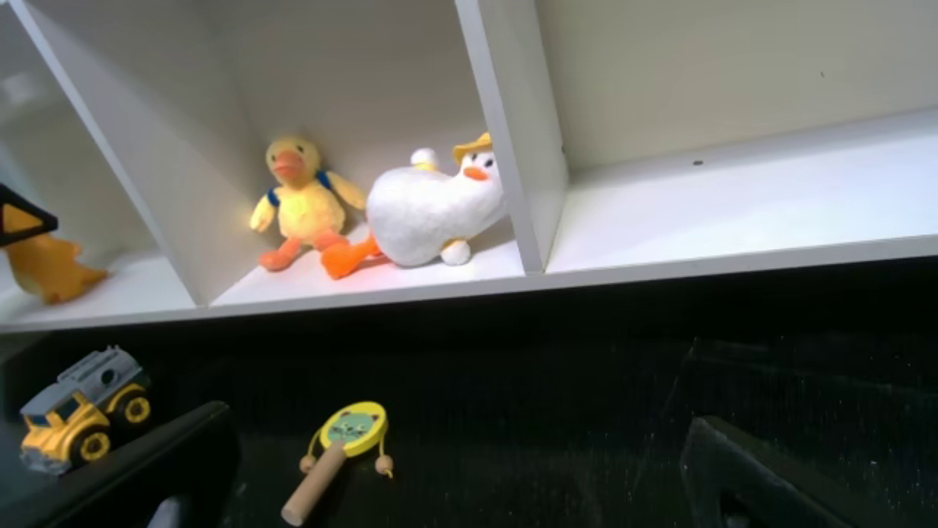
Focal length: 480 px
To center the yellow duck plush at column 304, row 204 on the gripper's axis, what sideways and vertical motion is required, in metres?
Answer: 0.17 metres to the left, 0.09 metres down
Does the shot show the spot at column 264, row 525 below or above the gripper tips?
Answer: below
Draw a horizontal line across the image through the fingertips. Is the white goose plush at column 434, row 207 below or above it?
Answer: above
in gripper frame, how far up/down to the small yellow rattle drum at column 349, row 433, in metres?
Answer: 0.19 metres down
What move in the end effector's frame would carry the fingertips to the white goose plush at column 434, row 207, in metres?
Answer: 0.03 metres to the left, 0.05 metres down, 0.25 metres forward
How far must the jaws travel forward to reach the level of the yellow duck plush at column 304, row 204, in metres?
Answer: 0.36 metres
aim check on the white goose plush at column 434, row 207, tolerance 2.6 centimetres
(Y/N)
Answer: N
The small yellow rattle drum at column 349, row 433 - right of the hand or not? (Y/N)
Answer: N
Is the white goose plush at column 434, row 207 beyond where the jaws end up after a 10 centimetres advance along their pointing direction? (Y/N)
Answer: Y
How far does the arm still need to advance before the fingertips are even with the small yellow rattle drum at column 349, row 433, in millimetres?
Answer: 170 millimetres
